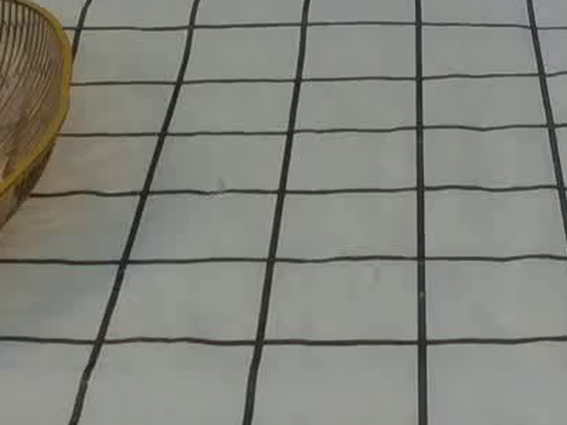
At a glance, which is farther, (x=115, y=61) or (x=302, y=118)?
(x=115, y=61)

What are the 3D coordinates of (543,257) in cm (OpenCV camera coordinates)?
(8.0, 1.4, 39.4)

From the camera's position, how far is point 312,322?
1.236 ft

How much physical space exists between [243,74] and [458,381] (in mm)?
196

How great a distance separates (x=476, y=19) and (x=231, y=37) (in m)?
0.102

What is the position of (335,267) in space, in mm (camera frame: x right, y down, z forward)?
(16, 17, 397)

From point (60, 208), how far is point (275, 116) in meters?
0.091

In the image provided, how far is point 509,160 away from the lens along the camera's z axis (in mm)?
441

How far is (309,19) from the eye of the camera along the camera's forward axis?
0.541m

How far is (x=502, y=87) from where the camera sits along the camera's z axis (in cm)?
48.4

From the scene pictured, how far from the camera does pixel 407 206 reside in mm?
423

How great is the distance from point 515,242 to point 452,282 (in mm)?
29

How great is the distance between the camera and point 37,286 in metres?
0.400

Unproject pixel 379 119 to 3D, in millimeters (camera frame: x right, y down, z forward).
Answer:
(35, -34, 470)

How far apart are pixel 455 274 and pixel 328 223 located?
4.9cm

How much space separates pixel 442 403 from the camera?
1.130 ft

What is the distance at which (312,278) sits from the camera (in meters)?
0.394

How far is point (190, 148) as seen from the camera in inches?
18.17

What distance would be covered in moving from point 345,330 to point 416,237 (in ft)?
0.165
